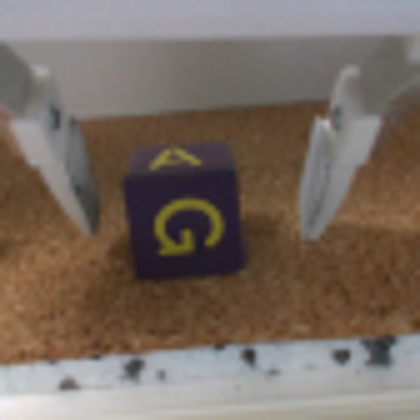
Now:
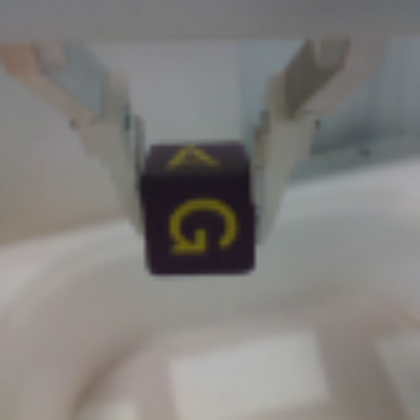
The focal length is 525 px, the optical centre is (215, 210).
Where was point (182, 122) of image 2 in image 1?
out of view
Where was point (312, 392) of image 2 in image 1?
out of view
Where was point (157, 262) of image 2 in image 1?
moved
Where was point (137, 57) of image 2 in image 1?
out of view
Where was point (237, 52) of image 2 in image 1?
out of view
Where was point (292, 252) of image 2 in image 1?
out of view
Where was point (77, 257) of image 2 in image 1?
out of view
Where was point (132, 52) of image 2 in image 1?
out of view
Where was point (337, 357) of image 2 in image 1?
out of view
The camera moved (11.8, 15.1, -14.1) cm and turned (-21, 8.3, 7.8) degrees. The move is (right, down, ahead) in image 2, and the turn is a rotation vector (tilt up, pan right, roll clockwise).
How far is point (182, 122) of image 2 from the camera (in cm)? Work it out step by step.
Same point in image 1: out of view, so can't triangulate
Depth by eye ≈ 35.1 cm
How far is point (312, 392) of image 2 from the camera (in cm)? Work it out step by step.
Same point in image 1: out of view, so can't triangulate
Depth by eye ≈ 31.0 cm
